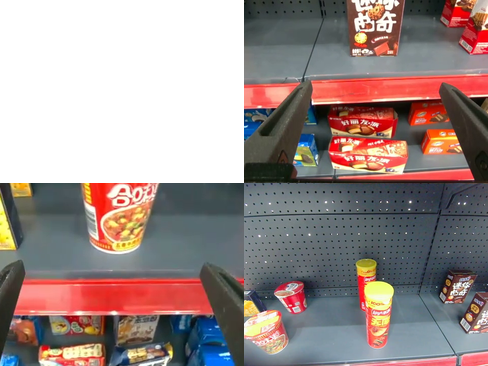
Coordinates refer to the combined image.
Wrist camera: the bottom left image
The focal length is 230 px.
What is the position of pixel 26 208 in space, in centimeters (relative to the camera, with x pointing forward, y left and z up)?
(33.8, 14.9, 10.3)

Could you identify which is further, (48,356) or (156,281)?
(48,356)

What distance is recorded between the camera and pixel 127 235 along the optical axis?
253 mm

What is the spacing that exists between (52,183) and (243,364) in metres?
0.418

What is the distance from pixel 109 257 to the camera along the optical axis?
262mm

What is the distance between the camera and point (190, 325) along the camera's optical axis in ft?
2.180

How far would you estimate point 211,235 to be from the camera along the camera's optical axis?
30.9 cm

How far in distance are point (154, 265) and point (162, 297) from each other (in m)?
0.037

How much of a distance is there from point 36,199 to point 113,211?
19.7 cm

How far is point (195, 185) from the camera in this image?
0.427 meters

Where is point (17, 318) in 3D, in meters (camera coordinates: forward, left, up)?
(0.558, 0.272, -0.115)

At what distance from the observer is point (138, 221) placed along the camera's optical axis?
0.245 meters

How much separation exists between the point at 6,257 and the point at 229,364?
479 mm

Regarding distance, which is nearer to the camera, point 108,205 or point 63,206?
point 108,205

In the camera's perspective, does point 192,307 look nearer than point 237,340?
No

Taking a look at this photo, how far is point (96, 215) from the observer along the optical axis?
0.237 metres

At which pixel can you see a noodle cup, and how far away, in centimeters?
[120,199], 21.9 centimeters

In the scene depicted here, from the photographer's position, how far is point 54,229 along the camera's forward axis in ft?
0.980
